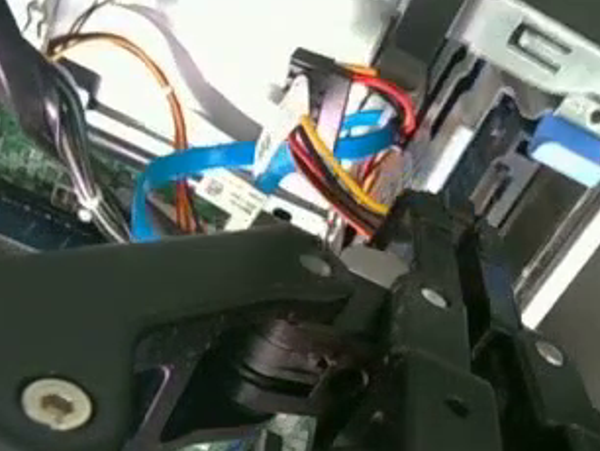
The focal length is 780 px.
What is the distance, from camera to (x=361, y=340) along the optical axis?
113mm

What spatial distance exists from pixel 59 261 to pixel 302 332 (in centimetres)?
3.6

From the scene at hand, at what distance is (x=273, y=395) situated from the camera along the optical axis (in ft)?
0.360

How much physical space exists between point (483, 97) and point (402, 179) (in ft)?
0.166

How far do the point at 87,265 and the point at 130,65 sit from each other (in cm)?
25.3

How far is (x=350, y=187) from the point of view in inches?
6.53

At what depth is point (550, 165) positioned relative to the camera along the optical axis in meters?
0.167

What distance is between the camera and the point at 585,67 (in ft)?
0.489

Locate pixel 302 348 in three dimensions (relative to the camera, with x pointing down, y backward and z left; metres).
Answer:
(0.018, -0.111, -0.001)

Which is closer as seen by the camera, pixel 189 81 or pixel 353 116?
pixel 353 116

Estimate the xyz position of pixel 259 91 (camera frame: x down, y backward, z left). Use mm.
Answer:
(-56, -338, 16)

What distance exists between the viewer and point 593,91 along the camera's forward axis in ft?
0.495

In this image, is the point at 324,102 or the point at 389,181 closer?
the point at 324,102

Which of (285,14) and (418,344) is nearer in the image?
(418,344)

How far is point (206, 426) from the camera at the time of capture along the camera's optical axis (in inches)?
4.14

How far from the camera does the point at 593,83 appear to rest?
150mm

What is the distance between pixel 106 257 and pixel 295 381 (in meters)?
0.033
